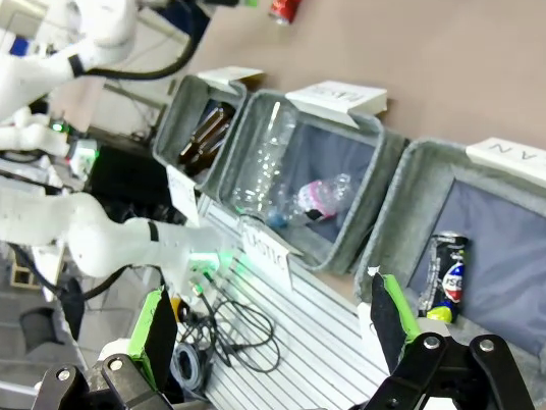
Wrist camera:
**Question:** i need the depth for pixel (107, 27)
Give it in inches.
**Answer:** 21.3

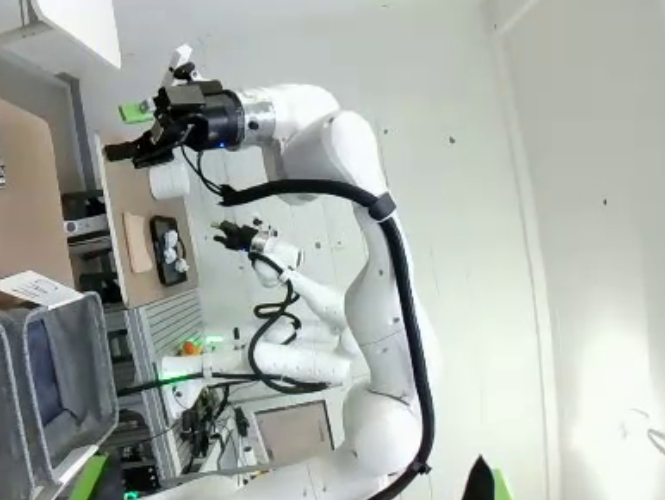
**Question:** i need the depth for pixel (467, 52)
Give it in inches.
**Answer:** 125.5

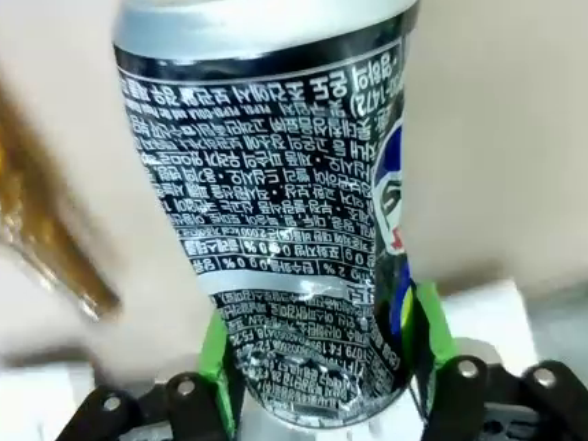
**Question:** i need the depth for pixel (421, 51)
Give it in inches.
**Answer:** 7.5

